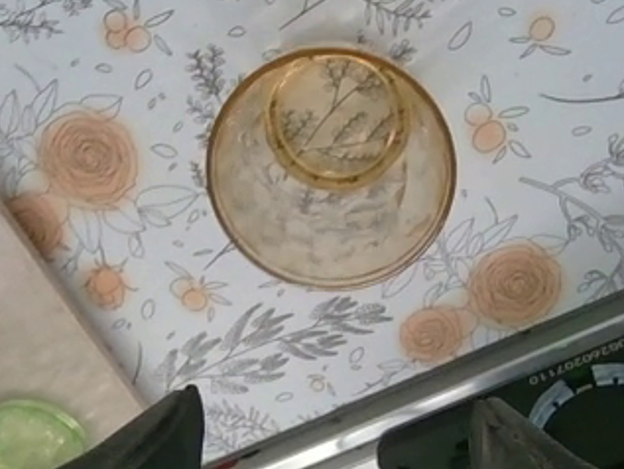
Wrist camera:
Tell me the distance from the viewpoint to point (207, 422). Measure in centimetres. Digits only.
35.7
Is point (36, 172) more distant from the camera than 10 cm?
yes
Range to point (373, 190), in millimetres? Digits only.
310
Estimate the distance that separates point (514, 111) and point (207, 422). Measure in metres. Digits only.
0.193
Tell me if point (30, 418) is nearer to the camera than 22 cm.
no
